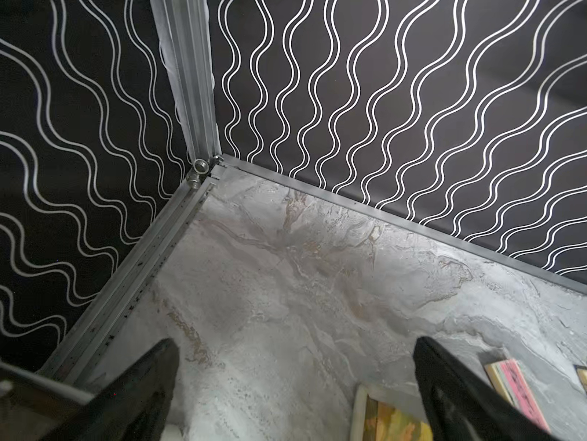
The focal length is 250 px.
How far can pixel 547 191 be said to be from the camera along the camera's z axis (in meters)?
0.313

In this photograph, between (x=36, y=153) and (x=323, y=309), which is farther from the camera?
(x=323, y=309)

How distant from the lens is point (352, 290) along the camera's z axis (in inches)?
12.80

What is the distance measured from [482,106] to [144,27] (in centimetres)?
37.1

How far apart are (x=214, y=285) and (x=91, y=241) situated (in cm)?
13.8

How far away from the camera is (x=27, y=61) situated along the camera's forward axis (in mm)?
168

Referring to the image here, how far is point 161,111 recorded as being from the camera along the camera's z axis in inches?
12.13

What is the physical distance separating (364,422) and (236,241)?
0.774ft

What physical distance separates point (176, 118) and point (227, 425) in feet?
1.113

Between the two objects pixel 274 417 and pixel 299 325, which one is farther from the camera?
pixel 299 325

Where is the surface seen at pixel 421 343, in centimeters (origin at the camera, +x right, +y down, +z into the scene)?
(4.2, 3.7, 8.1)

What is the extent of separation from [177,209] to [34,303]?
0.171 meters

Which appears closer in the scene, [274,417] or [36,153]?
[36,153]

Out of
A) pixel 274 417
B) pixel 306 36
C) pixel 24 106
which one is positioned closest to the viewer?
pixel 24 106

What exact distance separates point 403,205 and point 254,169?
0.252 metres

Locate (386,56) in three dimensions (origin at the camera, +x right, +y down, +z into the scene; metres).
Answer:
(0.102, -0.170, 0.261)

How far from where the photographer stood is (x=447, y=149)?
0.313m

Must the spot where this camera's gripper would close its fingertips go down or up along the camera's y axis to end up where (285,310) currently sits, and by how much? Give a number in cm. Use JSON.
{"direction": "down", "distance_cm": 5.4}

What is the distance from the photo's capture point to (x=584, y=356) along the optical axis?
328mm

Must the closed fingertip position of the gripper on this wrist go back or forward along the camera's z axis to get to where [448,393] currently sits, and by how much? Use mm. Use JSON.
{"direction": "back", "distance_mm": 31}

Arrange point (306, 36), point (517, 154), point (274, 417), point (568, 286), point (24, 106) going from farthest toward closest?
1. point (568, 286)
2. point (517, 154)
3. point (306, 36)
4. point (274, 417)
5. point (24, 106)

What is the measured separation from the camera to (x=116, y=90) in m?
0.242

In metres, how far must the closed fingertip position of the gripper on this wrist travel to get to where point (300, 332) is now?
0.205

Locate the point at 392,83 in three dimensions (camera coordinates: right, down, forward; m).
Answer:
(0.116, -0.150, 0.278)

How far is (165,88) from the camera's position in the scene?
0.989 ft

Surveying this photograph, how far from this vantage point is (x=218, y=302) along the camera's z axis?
29.2 cm

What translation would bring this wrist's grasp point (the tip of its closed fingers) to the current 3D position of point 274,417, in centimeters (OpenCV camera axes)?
(-2.0, 13.0, 14.7)
